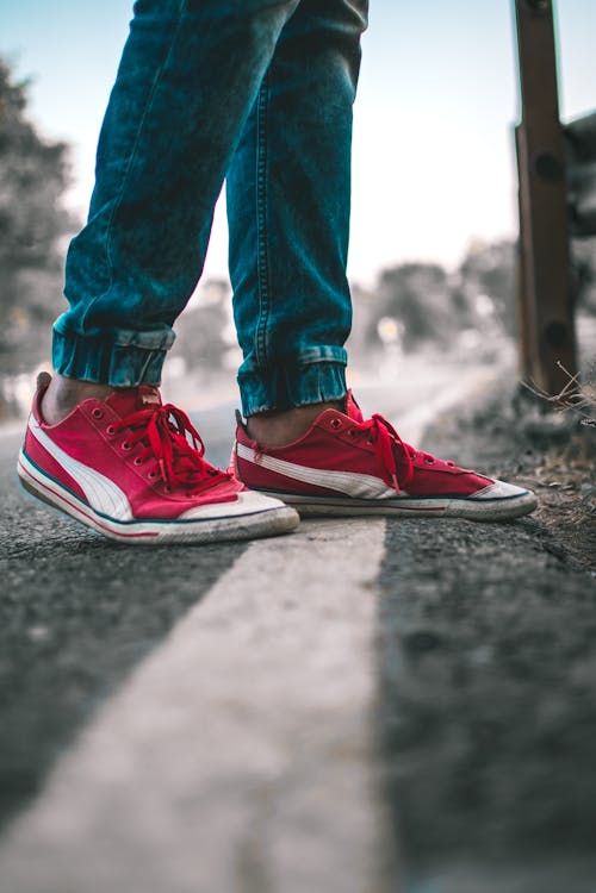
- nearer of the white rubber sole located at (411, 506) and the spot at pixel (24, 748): The spot at pixel (24, 748)
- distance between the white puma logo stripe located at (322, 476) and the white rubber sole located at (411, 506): 4 inches
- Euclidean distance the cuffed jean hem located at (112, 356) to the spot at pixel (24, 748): 16 inches
